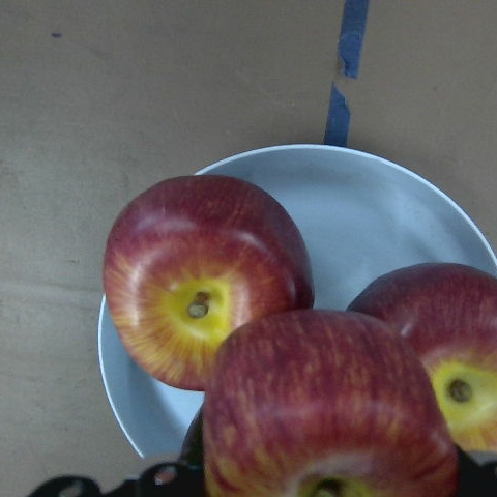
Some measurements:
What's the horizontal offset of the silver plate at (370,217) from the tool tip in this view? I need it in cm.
Right by 3.0 cm.
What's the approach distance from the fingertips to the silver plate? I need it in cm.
About 5.7 cm.
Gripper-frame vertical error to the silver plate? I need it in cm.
Up by 6.6 cm.
